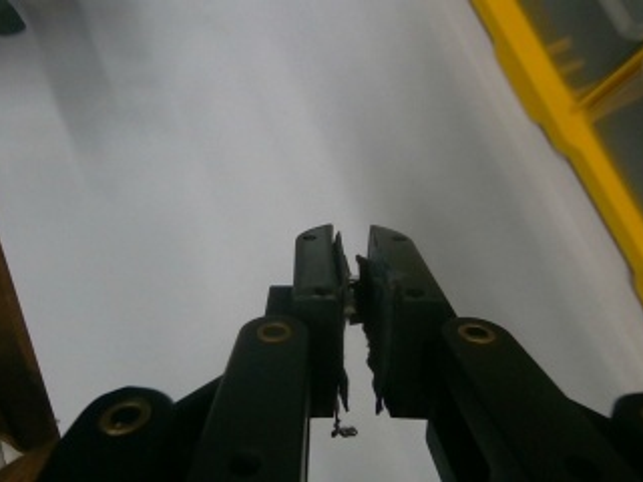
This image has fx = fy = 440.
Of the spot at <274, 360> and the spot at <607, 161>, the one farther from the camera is the spot at <607, 161>.
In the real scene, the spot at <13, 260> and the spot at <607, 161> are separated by 374 mm, point to point.
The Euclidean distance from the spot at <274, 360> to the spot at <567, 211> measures 267 mm.
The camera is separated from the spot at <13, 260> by 283 mm.
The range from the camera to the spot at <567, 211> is 275 mm.
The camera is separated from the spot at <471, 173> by 281 mm.
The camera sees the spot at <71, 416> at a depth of 268 mm.
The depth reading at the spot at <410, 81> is 291 mm.
